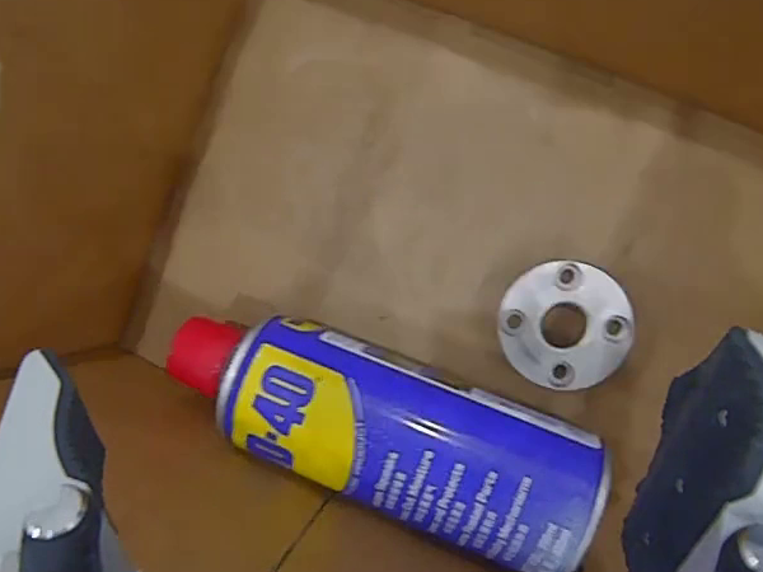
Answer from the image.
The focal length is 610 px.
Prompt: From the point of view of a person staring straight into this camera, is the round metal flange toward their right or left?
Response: Left

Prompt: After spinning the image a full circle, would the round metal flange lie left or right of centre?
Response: Right

